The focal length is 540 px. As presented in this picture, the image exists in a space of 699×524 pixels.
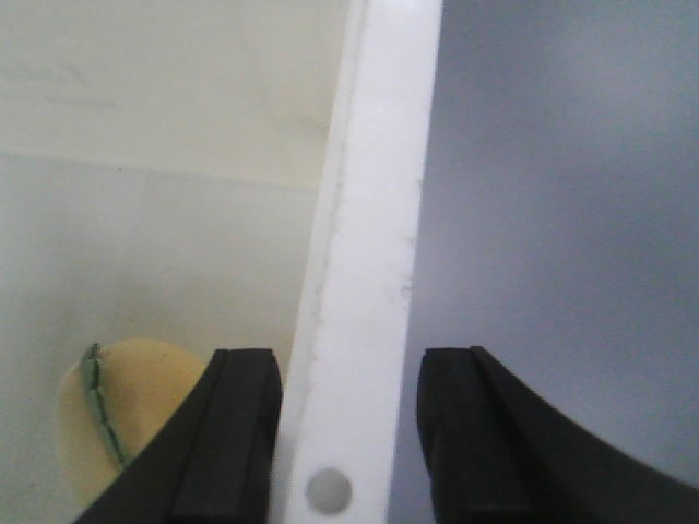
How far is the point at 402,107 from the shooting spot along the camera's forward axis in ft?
0.368

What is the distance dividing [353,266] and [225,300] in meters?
0.229

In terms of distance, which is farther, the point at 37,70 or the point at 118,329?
the point at 118,329

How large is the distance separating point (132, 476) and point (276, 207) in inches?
10.25

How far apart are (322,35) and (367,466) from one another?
0.507 ft

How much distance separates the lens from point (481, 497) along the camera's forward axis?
73mm

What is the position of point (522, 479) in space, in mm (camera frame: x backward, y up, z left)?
(-76, -33, -25)

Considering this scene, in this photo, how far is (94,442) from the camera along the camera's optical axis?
0.238 m

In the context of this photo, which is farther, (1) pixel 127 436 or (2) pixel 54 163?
(2) pixel 54 163

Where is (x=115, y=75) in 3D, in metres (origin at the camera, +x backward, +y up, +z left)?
(-0.239, 0.074, 0.102)

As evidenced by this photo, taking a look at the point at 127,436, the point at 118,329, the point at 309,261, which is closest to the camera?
the point at 309,261

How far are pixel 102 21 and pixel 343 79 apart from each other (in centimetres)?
13.3

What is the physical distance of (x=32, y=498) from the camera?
0.286 metres

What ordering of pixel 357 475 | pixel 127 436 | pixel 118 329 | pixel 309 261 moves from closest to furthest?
1. pixel 357 475
2. pixel 309 261
3. pixel 127 436
4. pixel 118 329

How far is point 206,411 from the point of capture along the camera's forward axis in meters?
0.092

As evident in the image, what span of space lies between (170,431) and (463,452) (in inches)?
1.82

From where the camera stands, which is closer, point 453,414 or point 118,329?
point 453,414

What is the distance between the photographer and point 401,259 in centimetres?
10.1

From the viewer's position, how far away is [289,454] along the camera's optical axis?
8.9 centimetres

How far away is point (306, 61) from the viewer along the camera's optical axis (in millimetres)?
208

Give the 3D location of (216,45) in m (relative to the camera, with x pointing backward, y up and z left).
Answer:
(-0.208, 0.076, 0.050)

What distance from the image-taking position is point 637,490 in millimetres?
66

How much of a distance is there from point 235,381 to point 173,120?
0.690 ft
